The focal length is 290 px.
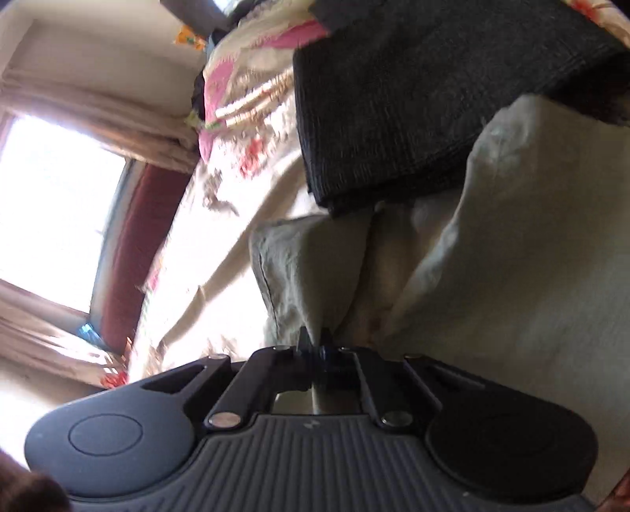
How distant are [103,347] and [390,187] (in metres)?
2.721

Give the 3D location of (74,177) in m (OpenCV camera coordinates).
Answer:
(-1.931, -0.704, 1.747)

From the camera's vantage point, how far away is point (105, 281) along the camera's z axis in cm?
201.1

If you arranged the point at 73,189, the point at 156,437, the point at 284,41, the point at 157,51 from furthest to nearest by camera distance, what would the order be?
1. the point at 73,189
2. the point at 157,51
3. the point at 284,41
4. the point at 156,437

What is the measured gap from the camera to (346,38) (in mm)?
180

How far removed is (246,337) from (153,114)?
2.082m

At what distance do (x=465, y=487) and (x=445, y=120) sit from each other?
143 millimetres

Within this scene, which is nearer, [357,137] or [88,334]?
[357,137]

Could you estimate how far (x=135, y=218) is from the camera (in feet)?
6.107

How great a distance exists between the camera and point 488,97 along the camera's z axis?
0.327 ft

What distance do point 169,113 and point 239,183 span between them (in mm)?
1830

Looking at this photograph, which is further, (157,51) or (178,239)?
(157,51)

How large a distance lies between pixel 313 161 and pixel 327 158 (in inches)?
0.41

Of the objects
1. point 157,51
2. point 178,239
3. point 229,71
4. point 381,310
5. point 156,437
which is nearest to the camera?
point 156,437

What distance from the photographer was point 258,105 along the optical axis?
46.2 centimetres

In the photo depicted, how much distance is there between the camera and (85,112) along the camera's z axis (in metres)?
1.412

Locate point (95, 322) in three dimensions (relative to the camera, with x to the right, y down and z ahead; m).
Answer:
(-1.885, 0.517, 2.032)

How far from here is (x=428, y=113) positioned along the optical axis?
12.6 cm

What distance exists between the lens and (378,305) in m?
0.140

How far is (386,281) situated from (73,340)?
2.772 meters

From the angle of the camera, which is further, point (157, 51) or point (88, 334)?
point (88, 334)

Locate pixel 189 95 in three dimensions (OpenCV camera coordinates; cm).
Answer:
(-89.4, -125.3, 178.6)

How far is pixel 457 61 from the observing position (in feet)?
0.372
